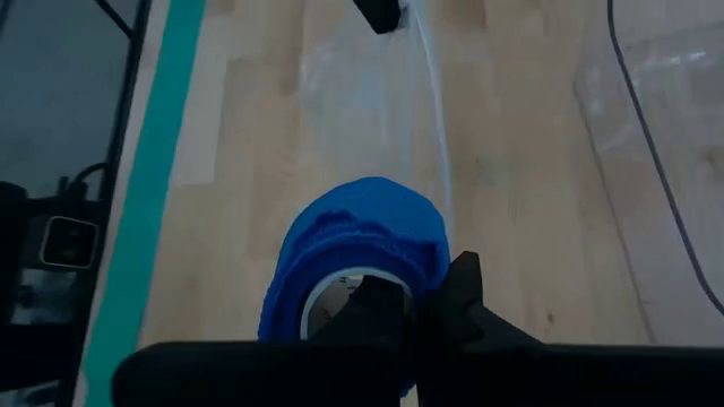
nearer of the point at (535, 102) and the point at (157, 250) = The point at (535, 102).
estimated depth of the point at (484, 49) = 31 centimeters.
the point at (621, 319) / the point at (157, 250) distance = 37 centimeters.
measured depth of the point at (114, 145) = 38 centimeters.
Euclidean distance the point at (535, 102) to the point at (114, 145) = 41 centimeters.
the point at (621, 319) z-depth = 23 centimeters.
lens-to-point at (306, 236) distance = 9 centimeters.
